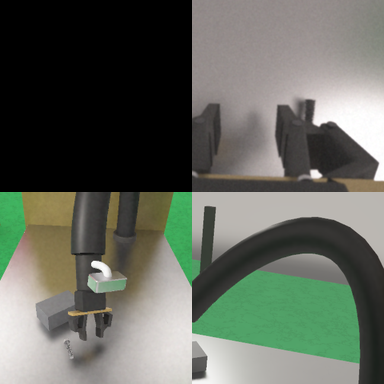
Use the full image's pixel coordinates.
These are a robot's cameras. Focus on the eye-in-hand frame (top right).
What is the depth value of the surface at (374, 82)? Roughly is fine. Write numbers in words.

nineteen centimetres

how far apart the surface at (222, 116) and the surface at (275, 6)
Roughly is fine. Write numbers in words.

nine centimetres

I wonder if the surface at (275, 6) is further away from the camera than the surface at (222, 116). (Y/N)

Y

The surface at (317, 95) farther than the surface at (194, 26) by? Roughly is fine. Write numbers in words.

three centimetres

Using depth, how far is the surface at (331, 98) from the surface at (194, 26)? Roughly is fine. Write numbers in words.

eleven centimetres

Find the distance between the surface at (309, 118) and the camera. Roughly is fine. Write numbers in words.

fifteen centimetres

